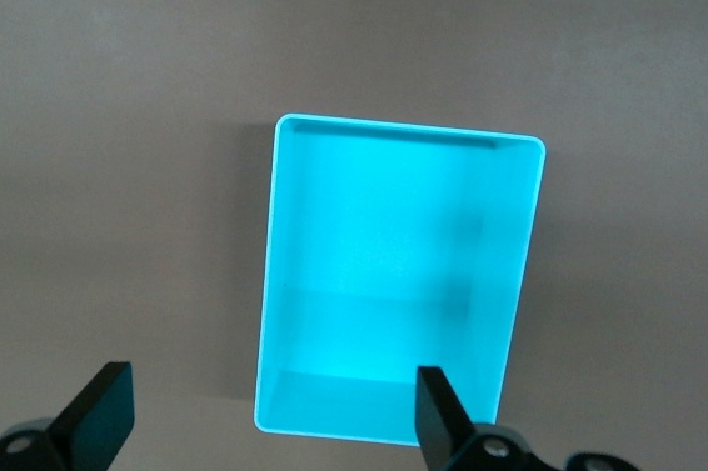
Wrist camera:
Along the viewing direction, how far away is the turquoise bin at pixel x=400, y=223? Answer in a sentence.
Answer:
Relative to the camera, the turquoise bin at pixel x=400, y=223 sits at a depth of 54.0 cm.
how far left or right do the fingers have to go to be in line with the turquoise bin at pixel x=400, y=223
Answer in a sentence.
Answer:
Compared with the fingertips, the turquoise bin at pixel x=400, y=223 sits off to the side by 11.5 cm to the right.
